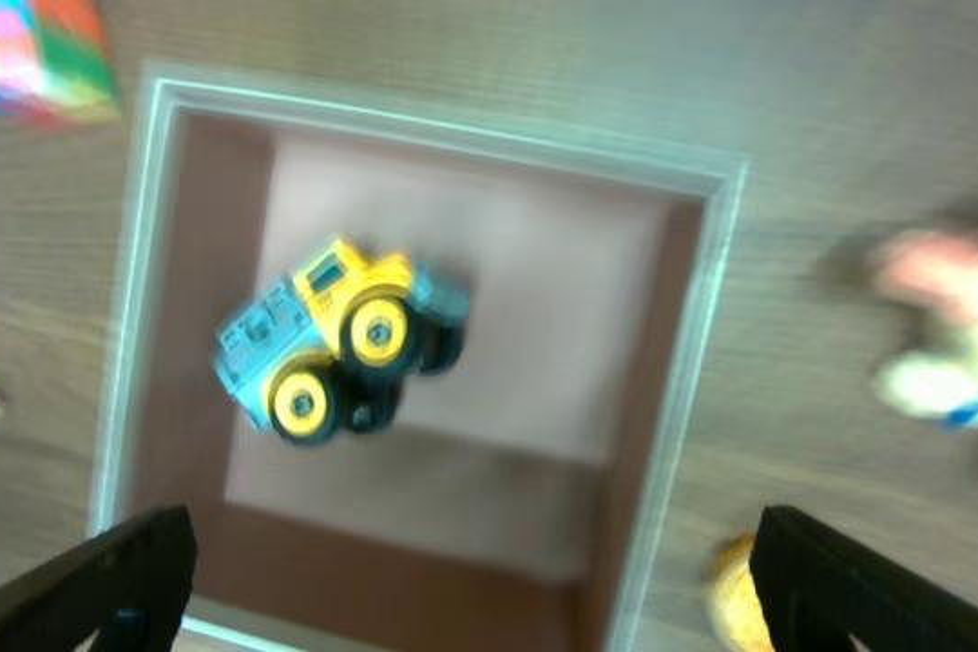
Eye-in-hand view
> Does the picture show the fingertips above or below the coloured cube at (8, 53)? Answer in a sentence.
The fingertips appear below the coloured cube at (8, 53) in the picture.
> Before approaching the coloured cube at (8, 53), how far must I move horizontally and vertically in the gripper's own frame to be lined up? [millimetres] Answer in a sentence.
To line the gripper up with the coloured cube at (8, 53) in its own frame, it should move 198 mm left and 73 mm up.
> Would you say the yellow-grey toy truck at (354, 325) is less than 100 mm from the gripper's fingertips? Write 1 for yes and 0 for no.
0
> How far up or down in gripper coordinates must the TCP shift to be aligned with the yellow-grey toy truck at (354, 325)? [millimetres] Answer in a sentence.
The TCP, moving up or down in the end effector's frame to center on the yellow-grey toy truck at (354, 325), needs to go 25 mm down.
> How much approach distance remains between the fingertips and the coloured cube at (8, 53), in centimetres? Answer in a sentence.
In the gripper's forward direction, the gap from the tips to the coloured cube at (8, 53) measures 20.4 cm.
